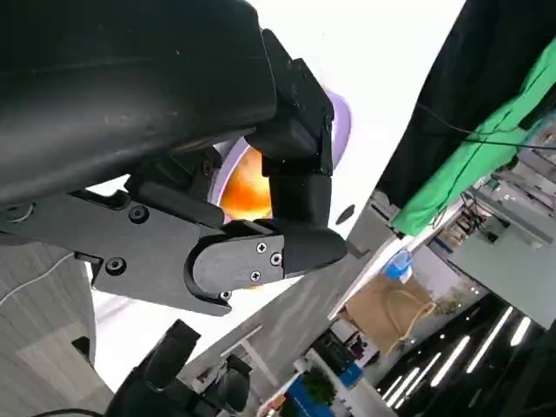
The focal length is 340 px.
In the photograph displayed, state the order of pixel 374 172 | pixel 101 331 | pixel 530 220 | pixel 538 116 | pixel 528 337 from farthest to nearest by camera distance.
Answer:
pixel 528 337, pixel 530 220, pixel 538 116, pixel 374 172, pixel 101 331

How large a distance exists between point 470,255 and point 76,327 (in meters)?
1.751

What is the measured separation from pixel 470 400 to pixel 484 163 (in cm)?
463.9

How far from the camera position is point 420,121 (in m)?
0.763

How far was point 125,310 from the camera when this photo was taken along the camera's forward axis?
37.6cm

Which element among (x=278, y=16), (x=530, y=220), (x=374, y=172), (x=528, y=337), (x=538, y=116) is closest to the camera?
(x=278, y=16)

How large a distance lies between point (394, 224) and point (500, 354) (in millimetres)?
4823

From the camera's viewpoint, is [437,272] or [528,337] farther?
[437,272]

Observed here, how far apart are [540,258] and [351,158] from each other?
1062 millimetres

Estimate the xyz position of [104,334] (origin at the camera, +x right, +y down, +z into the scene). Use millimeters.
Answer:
(-198, 139, 378)

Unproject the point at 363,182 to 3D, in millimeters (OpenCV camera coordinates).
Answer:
(157, -54, 664)

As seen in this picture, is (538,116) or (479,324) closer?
(538,116)

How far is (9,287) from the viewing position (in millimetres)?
1232

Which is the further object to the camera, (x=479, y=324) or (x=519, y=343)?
(x=479, y=324)

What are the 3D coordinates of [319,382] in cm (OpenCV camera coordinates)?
(67.2, 319.1, 625.7)

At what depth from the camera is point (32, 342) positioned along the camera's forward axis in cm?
147.2

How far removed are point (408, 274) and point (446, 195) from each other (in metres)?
0.568

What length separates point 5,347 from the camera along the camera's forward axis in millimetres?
1381

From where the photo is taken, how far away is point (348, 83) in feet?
1.263

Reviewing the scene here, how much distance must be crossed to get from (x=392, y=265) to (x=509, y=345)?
4.390 meters

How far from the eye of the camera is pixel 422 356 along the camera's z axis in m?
5.660

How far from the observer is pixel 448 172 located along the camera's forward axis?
2.540ft

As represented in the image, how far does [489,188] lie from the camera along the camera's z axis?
4.760ft
